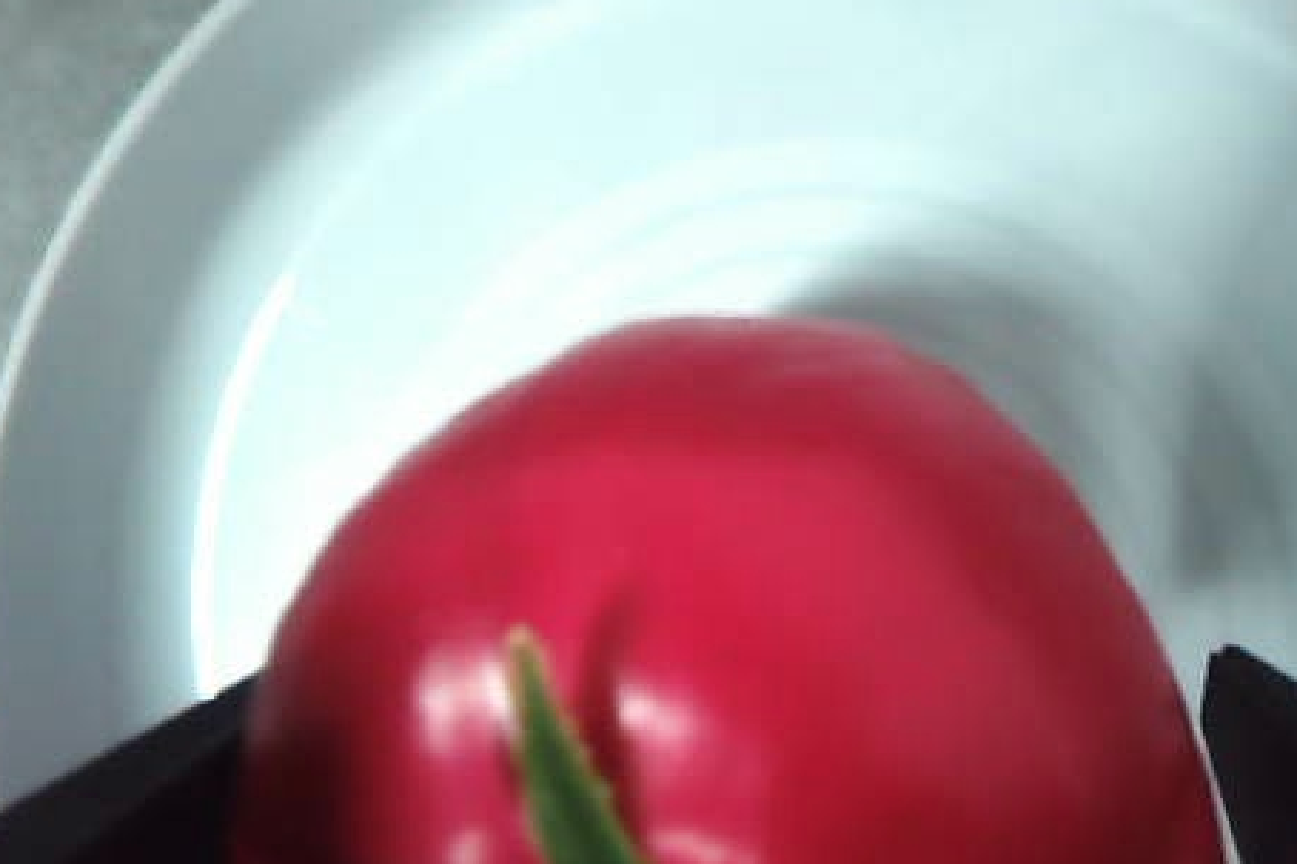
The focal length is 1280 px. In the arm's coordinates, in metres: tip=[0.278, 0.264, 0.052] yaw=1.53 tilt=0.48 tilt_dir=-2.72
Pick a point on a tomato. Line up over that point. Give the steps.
Tomato: at (739, 645)
Going straight down, the gripper lands at: (771, 693)
Gap right in the image ≈ 0.008 m, after correcting for the viewing angle (in raw pixels, the point is left of the landing spot)
Gap up in the image ≈ 0.011 m
Image right, in the arm's axes = (cos(yaw), sin(yaw)) = (cos(1.53), sin(1.53)) = (0.041, 0.999)
Image up, in the arm's axes = (-sin(yaw), cos(yaw)) = (-0.999, 0.041)
Move = gap right × image right + gap up × image up = 0.008 × (0.041, 0.999) + 0.011 × (-0.999, 0.041) = (-0.011, 0.008) m
New position = tip + move = (0.278, 0.264) + (-0.011, 0.008) = (0.267, 0.272) m
Length of the move = √((-0.011)² + 0.008²) = 0.014 m
Lined up before moving (within 0.02 m)? 0.014 < 0.02, so yes
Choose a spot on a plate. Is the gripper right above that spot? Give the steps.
Plate: at (109, 417)
Going straight down, the gripper lands at: (771, 693)
Gap right in the image ≈ -0.081 m
Gap up in the image ≈ 0.026 m
Image right, in the arm's axes = (cos(yaw), sin(yaw)) = (cos(1.53), sin(1.53)) = (0.041, 0.999)
Image up, in the arm's axes = (-sin(yaw), cos(yaw)) = (-0.999, 0.041)
Move = gap right × image right + gap up × image up = -0.081 × (0.041, 0.999) + 0.026 × (-0.999, 0.041) = (-0.029, -0.080) m
New position = tip + move = (0.278, 0.264) + (-0.029, -0.080) = (0.249, 0.184) m
Length of the move = √((-0.029)² + (-0.080)²) = 0.085 m
Lined up (within 0.02 m)? 0.085 ≥ 0.02, so no
